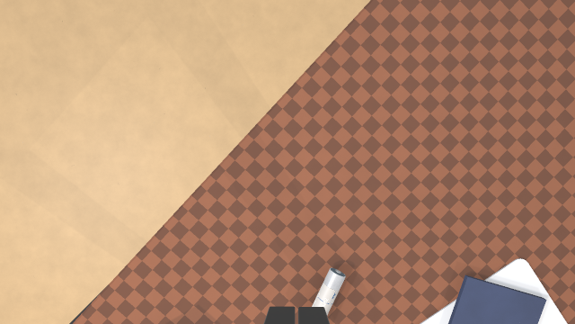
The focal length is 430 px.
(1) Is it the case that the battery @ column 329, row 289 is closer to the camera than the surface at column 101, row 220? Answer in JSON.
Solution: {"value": true}
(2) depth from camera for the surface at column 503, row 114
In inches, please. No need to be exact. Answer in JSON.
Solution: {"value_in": 18}
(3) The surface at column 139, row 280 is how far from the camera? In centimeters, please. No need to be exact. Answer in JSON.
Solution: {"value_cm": 45}
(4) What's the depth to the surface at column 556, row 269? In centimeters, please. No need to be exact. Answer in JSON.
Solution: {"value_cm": 47}
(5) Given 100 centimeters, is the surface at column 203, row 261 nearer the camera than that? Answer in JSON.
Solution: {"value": true}
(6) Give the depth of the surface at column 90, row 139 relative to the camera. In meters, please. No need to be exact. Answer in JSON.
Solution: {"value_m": 1.22}
